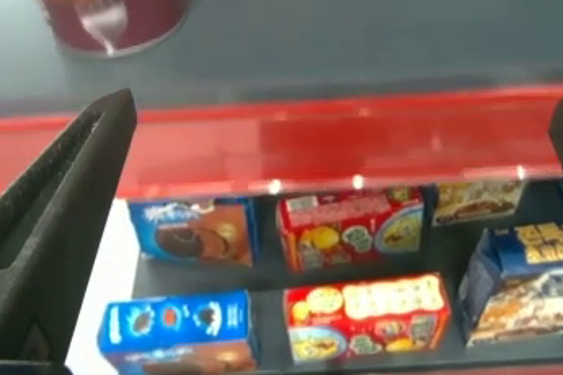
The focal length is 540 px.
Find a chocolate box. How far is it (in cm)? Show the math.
Pixel: (178, 338)
Endpoints: (98, 345), (251, 331)
Size in the image = sqrt((251 - 98)^2 + (345 - 331)^2) = 154 px
Real size ≈ 13.5 cm
Depth = focal length * real size / size in the image = 540 * 13.5 / 154 = 47.3 cm
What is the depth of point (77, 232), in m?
0.10
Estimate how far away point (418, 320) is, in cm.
48.6
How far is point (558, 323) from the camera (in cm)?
52.2
